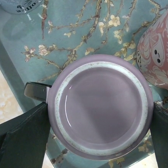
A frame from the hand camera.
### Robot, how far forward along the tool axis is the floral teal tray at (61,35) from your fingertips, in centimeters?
10.3 cm

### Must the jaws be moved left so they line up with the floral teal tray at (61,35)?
Yes

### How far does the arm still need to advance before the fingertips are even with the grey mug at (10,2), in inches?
4.5 in

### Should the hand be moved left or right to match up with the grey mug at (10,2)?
Left

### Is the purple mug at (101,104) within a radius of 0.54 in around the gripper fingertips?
No

